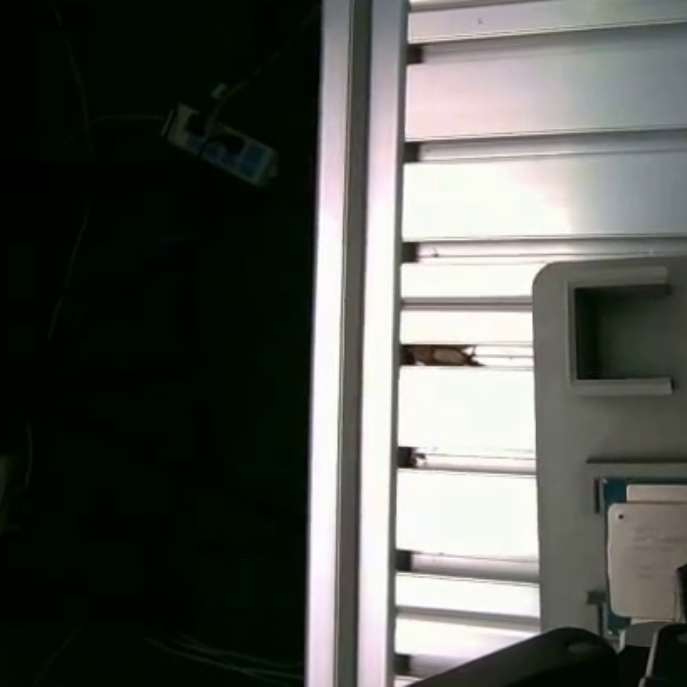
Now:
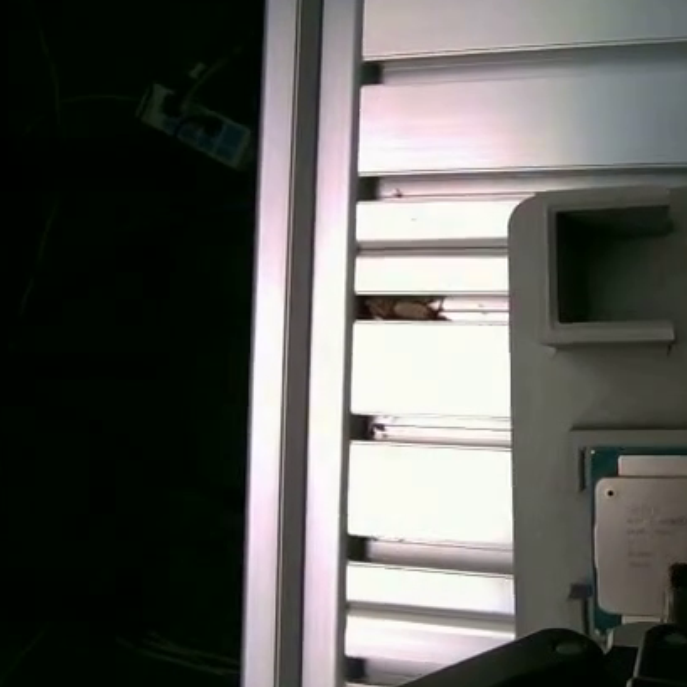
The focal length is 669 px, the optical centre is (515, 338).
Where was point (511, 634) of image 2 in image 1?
[534, 633]
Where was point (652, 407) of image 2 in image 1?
[655, 443]
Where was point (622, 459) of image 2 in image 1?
[630, 487]
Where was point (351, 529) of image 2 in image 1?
[399, 545]
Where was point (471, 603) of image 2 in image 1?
[504, 608]
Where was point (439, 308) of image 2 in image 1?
[472, 353]
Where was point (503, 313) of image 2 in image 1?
[527, 358]
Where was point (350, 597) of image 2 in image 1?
[398, 602]
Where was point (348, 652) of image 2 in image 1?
[397, 650]
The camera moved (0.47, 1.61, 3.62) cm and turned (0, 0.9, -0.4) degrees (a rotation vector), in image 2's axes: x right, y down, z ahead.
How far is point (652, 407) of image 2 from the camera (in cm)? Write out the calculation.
In image 1: (655, 443)
Lens distortion: small
Without the rotation = (655, 443) rotated by (0, -0.9, 0.4) degrees = (643, 444)
Shift in y = 444 - 407 = 37 px
Pixels from centre = 444 - 338 = 106 px
Depth = (focal length * move down - pixels from centre * move ahead) / shift = (669 * 1.61 - 106 * 3.62) / 37 = (1077.09 - 383.72) / 37 = 693.37 / 37 = 18.7 cm
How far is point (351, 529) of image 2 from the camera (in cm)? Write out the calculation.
In image 1: (399, 545)
Lens distortion: small
Without the rotation = (399, 545) rotated by (0, -0.9, 0.4) degrees = (387, 545)
Shift in x = 387 - 351 = 36 px
Pixels from centre = 387 - 515 = -128 px
Depth = (focal length * move right - pixels from centre * move ahead) / shift = (669 * 0.47 - (-128) * 3.62) / 36 = (314.43 - (-463.36)) / 36 = 777.79 / 36 = 21.6 cm
